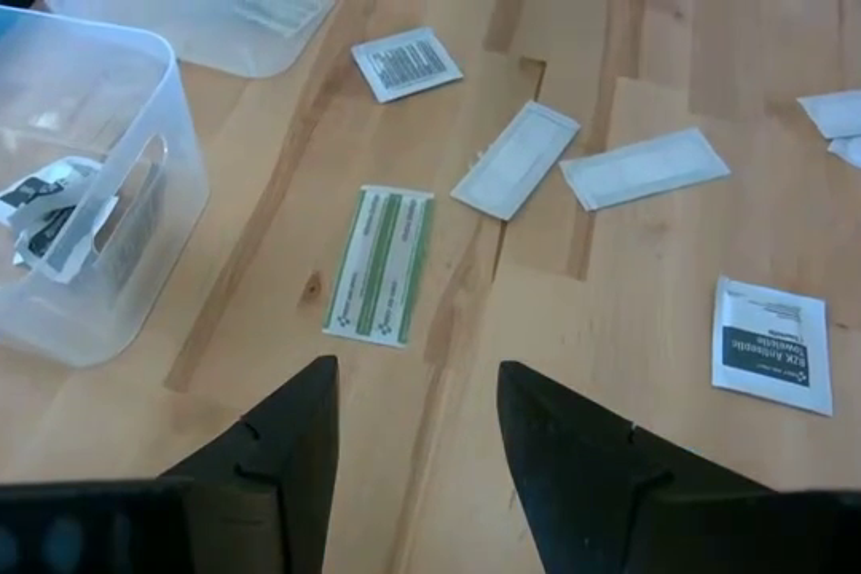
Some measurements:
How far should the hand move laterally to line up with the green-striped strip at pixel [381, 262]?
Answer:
0.3 inches to the left
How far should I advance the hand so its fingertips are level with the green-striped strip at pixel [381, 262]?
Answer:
6.0 inches
